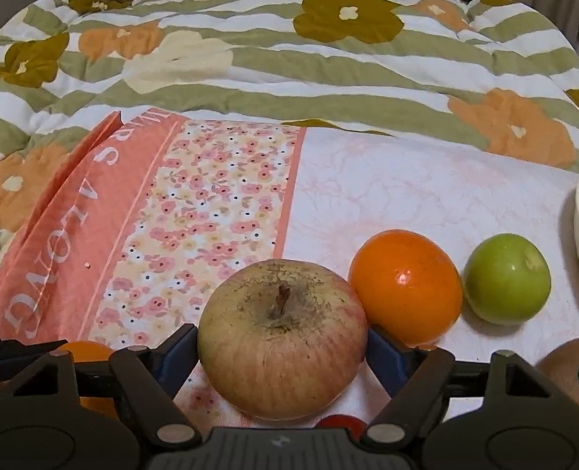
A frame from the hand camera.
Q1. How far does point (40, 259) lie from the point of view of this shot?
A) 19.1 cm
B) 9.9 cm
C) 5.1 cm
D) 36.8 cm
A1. A

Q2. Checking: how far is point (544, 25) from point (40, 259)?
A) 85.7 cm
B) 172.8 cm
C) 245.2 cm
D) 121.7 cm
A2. D

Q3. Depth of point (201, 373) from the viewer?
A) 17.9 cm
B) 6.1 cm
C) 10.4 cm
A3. A

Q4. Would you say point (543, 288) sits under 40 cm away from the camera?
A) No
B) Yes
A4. B

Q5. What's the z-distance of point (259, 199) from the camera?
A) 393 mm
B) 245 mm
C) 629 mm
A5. B

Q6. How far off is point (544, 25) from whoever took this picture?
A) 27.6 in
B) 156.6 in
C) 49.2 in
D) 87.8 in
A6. A

